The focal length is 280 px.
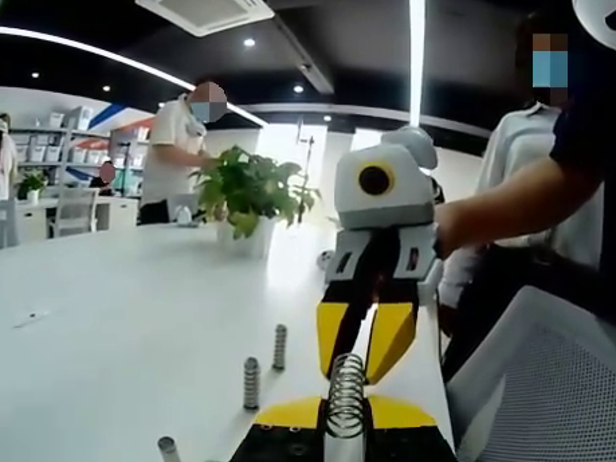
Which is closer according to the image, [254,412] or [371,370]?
[371,370]

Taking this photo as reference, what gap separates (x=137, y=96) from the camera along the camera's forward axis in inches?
166.65

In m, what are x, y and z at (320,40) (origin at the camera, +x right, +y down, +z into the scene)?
(0.062, -2.513, 3.110)

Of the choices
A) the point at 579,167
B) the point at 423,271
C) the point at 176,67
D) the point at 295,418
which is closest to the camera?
the point at 295,418

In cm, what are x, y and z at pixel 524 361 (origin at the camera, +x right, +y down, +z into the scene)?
(22.0, 13.0, 20.3)

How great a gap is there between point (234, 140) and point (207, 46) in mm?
2620

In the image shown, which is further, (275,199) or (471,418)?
(275,199)

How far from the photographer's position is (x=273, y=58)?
3.638 metres

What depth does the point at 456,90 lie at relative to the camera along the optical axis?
342.2 cm

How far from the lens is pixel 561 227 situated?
354mm

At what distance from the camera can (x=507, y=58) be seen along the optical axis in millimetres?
2220

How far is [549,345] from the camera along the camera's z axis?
18.5 centimetres

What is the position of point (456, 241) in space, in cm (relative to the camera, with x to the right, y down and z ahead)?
(15.3, 0.8, 26.2)

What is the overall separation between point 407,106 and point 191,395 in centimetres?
509.9

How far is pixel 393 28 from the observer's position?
2549 millimetres

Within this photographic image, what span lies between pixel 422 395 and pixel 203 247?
2.661 ft

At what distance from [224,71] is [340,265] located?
16.239 ft

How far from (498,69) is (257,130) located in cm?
459.0

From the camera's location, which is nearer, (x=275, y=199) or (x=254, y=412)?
(x=254, y=412)

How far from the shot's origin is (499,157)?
20.17 inches

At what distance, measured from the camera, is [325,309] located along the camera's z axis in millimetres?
171

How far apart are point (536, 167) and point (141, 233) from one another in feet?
4.076

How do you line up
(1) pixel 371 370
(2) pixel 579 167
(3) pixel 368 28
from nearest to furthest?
(1) pixel 371 370 → (2) pixel 579 167 → (3) pixel 368 28
